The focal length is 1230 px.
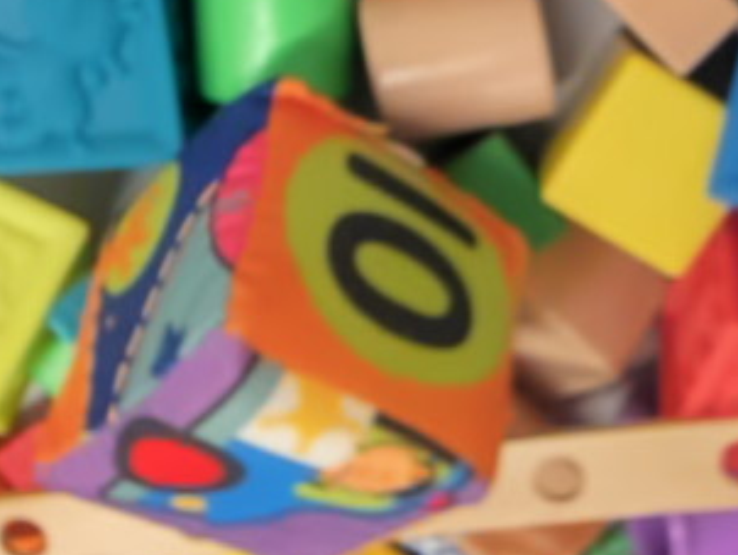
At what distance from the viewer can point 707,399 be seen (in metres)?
0.319

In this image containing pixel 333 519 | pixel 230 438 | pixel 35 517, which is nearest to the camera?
pixel 230 438

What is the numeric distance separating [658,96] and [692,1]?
0.083ft

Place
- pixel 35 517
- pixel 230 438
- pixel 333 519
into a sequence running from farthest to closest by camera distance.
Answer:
pixel 35 517 > pixel 333 519 > pixel 230 438

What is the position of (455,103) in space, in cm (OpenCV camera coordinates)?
(2.2, -4.5, 32.1)

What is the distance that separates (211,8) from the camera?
31.5 centimetres

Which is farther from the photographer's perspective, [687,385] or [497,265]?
[687,385]

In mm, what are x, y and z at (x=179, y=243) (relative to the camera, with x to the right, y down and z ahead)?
(-40, -8, 275)

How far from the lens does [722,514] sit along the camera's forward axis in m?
0.336

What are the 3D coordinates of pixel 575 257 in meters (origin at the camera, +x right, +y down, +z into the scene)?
(0.059, -0.006, 0.352)

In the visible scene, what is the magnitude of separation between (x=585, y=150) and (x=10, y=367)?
0.155 meters

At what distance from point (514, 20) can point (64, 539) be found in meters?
0.190

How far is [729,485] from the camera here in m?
0.323

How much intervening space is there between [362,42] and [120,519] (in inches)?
5.80

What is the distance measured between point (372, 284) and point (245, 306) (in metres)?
0.034

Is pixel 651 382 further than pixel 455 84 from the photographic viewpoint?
Yes

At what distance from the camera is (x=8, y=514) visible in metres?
0.362

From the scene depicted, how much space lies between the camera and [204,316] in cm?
25.0

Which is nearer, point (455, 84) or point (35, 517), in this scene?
point (455, 84)

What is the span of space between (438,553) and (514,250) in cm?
11.7

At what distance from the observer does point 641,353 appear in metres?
0.370

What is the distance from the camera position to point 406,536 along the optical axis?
348 millimetres

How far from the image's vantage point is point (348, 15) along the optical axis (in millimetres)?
323
